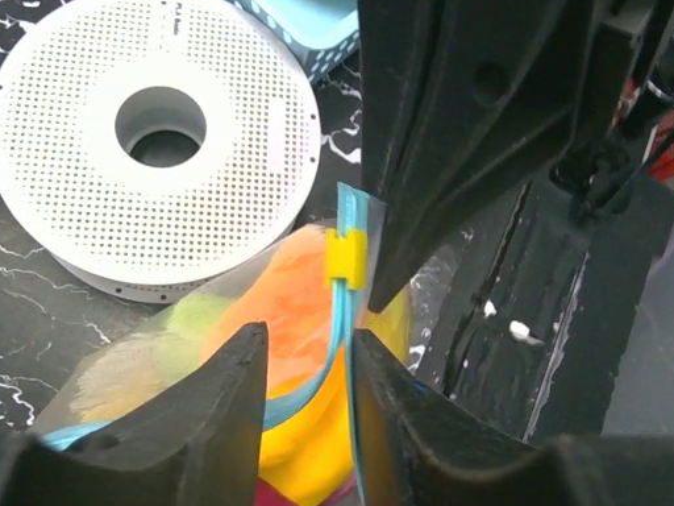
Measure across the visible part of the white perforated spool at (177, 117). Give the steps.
True size: about 19.5 cm
Edges: (19, 219), (285, 48)
Size in the image = sqrt((285 - 19)^2 + (219 - 48)^2) = 316 px
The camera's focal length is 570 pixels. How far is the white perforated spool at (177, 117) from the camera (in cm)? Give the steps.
Depth = focal length * true size / size in the image = 570 * 19.5 / 316 = 35.2 cm
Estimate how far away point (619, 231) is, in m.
0.469
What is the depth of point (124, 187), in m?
0.334
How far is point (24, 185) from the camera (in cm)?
32.3
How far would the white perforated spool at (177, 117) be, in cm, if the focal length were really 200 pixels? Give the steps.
Depth = focal length * true size / size in the image = 200 * 19.5 / 316 = 12.3 cm
